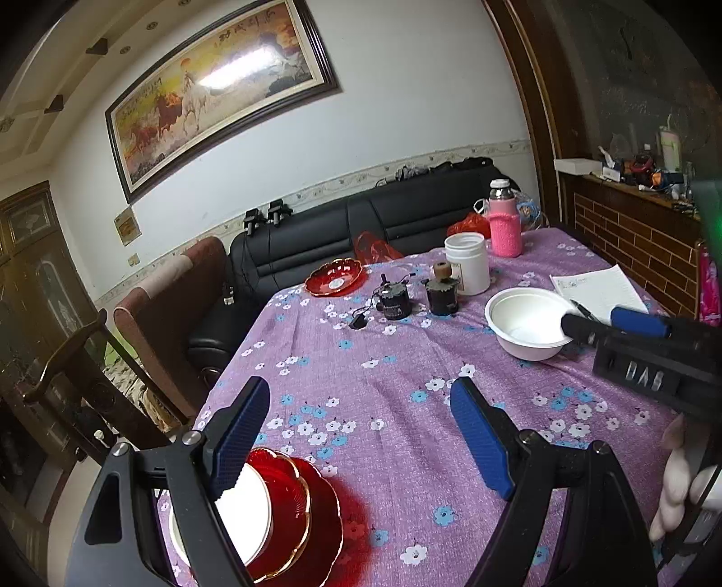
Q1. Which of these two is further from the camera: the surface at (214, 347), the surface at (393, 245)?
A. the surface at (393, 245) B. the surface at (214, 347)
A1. A. the surface at (393, 245)

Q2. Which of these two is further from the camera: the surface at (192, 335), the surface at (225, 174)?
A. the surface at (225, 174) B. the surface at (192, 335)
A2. A. the surface at (225, 174)

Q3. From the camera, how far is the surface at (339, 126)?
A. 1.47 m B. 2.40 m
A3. A. 1.47 m

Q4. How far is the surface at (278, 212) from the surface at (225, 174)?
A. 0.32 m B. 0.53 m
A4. B. 0.53 m

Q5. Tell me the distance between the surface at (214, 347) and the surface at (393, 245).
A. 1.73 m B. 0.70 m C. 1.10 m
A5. C. 1.10 m

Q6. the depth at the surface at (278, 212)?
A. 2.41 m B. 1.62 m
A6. B. 1.62 m

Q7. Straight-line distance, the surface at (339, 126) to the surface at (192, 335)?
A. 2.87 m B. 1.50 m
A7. B. 1.50 m

